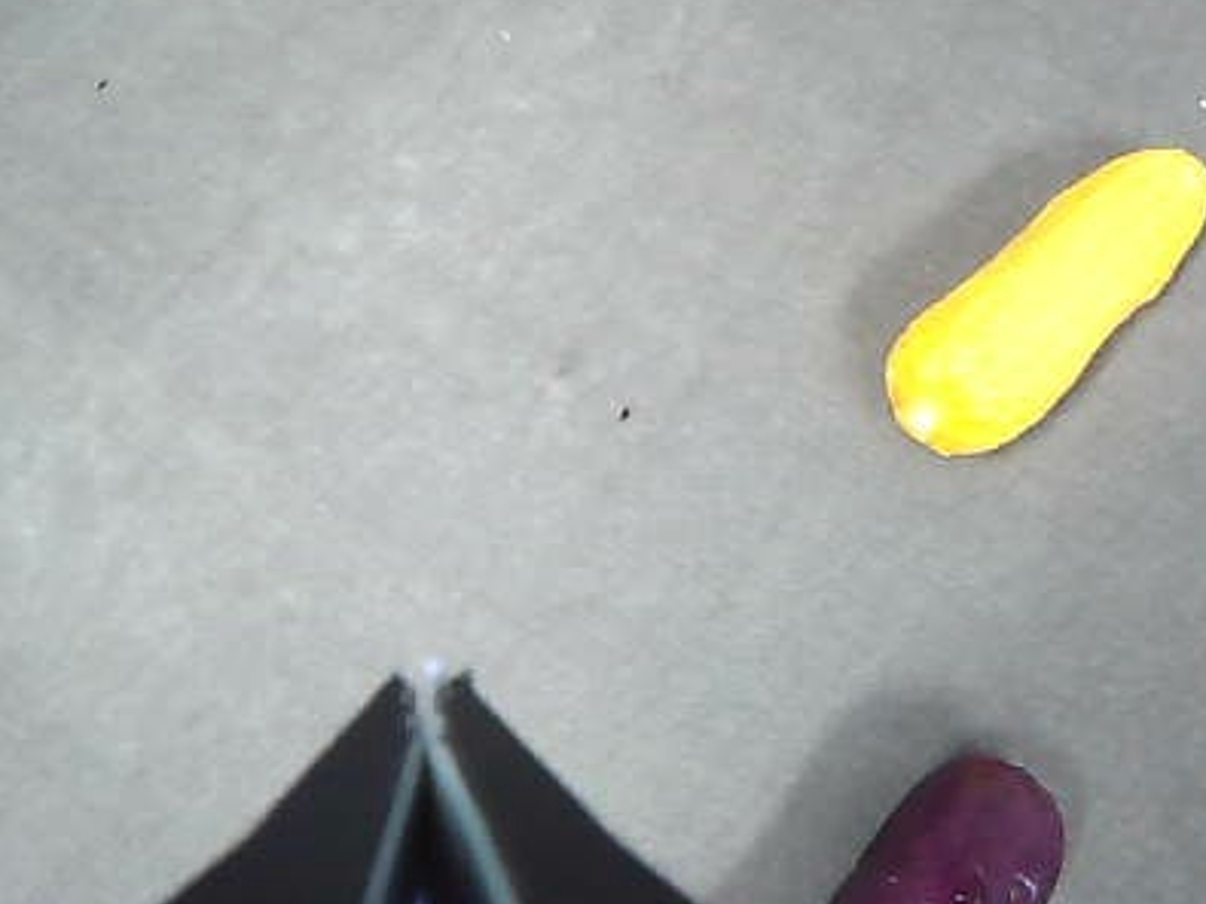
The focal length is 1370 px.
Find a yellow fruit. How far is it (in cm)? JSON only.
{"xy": [993, 355], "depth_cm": 39.5}
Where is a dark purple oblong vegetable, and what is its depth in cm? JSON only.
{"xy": [957, 871], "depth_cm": 34.2}
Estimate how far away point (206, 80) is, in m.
0.480
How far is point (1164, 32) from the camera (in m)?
0.487
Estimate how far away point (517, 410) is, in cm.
43.4
